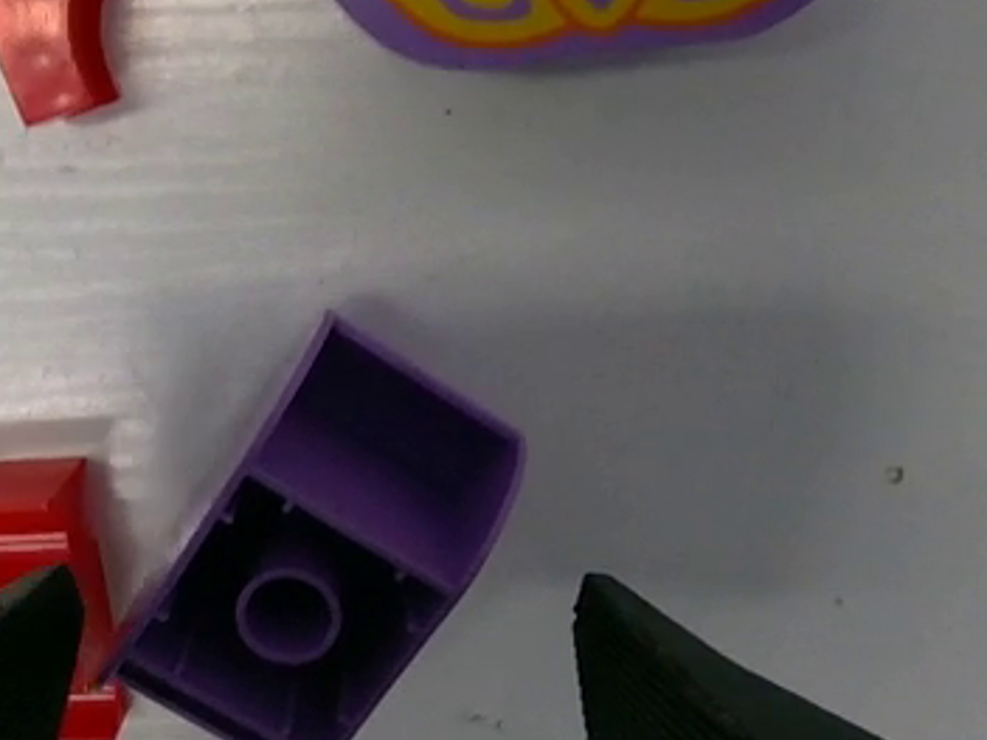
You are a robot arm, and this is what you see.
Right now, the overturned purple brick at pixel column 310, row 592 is 0.8cm from the gripper tips.
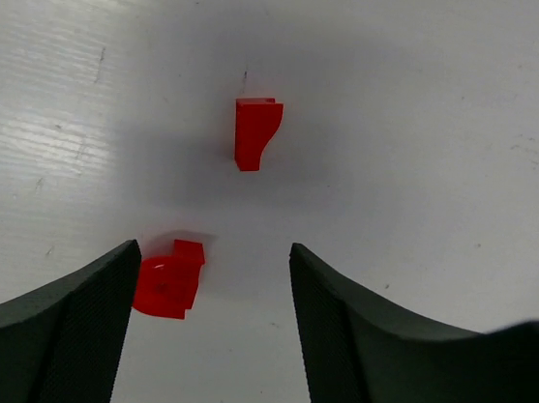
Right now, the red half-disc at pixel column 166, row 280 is 6.1cm from the gripper tips.
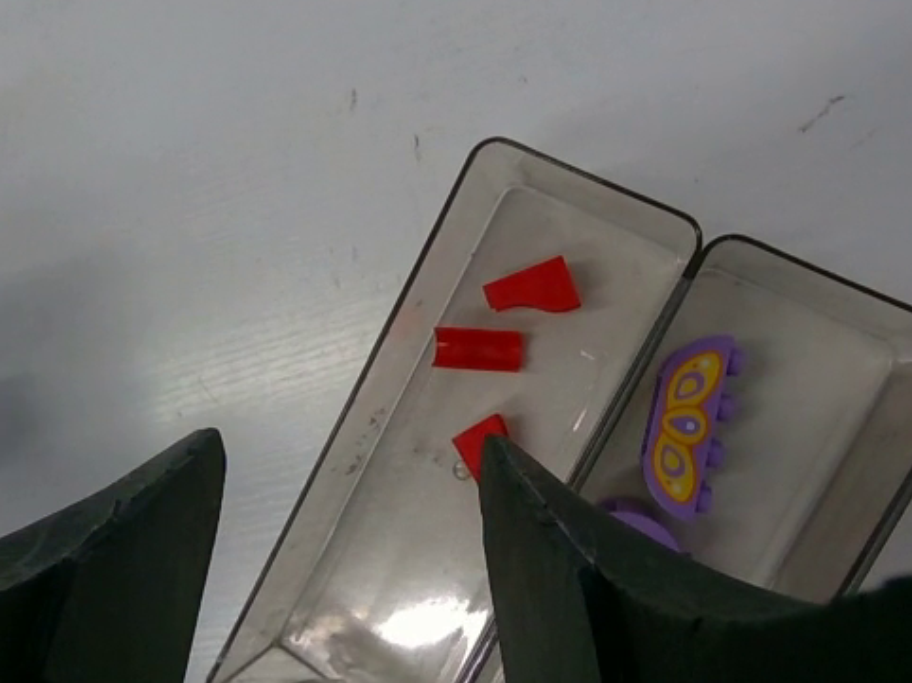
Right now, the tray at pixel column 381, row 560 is 17.8cm from the gripper tips.
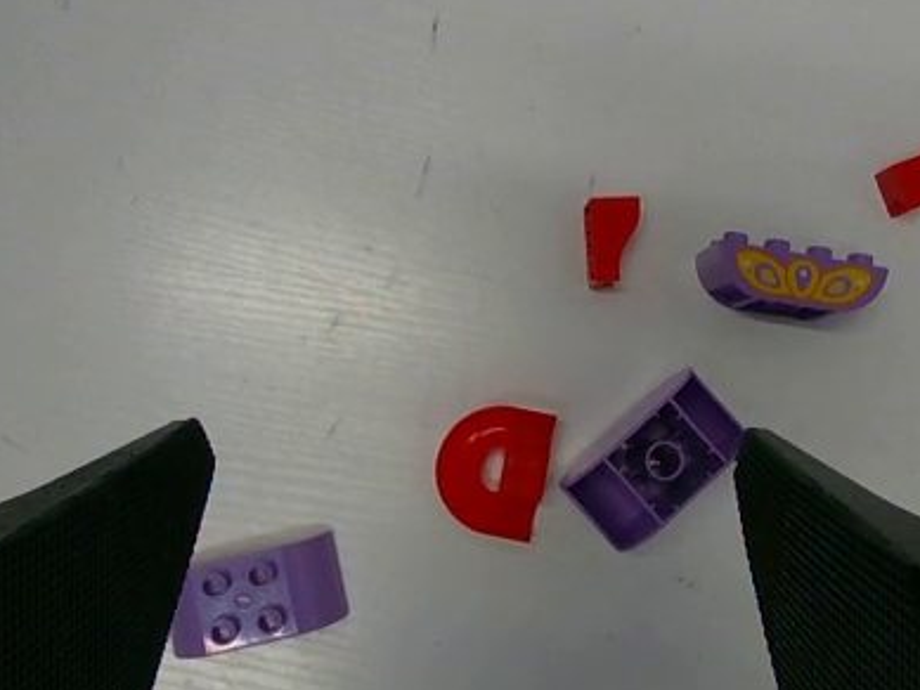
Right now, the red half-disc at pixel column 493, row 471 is 19.0cm from the gripper tips.
